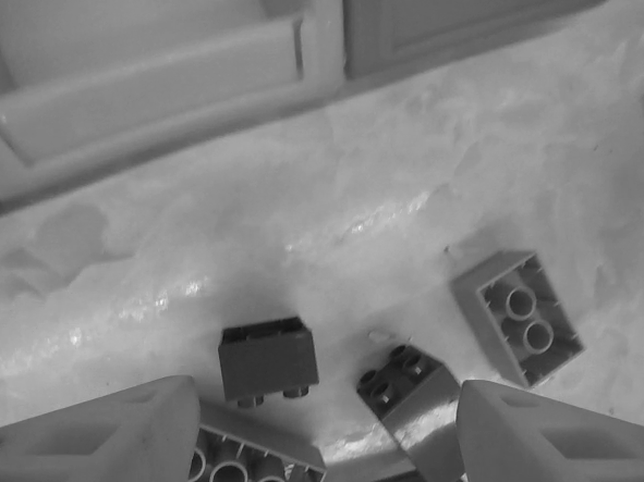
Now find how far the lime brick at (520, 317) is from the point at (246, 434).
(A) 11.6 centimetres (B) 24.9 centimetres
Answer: (A)
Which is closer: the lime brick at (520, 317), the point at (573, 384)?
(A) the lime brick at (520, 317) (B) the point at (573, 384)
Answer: (A)
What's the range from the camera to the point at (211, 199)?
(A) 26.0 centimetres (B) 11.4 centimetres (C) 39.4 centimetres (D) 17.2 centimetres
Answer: (D)
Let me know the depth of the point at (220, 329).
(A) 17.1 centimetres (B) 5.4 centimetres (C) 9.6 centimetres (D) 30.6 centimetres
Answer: (A)
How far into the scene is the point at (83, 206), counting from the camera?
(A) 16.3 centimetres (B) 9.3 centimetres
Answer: (A)
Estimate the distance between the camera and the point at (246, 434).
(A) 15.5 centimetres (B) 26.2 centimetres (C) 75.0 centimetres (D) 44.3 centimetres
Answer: (A)
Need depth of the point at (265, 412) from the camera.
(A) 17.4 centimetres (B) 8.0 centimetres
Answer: (A)
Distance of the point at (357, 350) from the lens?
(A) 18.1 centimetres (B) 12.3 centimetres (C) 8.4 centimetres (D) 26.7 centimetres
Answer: (A)
